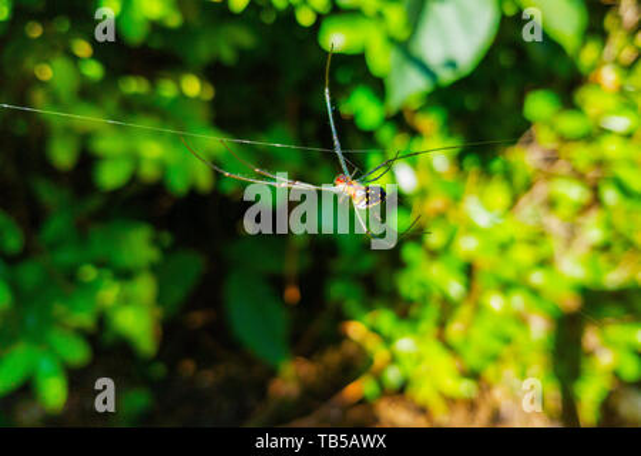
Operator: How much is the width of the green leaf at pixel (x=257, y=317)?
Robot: About 3.0 centimetres.
